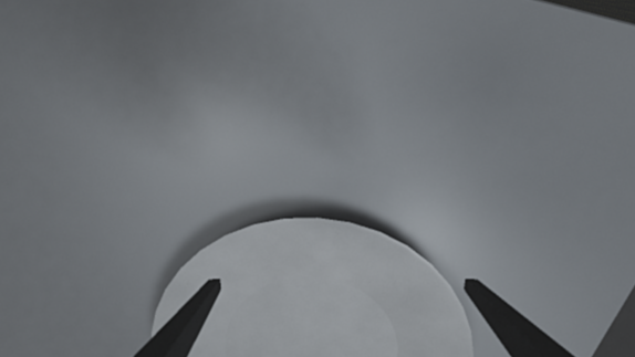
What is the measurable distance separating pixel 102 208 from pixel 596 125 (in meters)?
0.324

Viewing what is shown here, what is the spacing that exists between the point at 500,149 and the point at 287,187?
137 millimetres

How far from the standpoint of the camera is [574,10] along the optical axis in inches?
5.94

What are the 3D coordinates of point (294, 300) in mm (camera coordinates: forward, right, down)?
(194, -17, 89)

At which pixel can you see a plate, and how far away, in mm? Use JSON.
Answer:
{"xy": [320, 308], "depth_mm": 195}

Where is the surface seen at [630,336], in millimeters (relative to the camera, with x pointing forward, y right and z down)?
(416, 488, 248)

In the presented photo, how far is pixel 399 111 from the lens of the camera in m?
0.166

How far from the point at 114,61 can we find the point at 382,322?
247 millimetres

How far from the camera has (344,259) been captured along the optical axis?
0.178 meters

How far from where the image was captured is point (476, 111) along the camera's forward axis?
0.539ft

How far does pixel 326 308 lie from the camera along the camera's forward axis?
0.639ft

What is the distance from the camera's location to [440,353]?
0.623 feet

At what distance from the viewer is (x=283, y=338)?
20.2 centimetres

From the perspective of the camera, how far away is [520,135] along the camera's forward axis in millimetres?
166
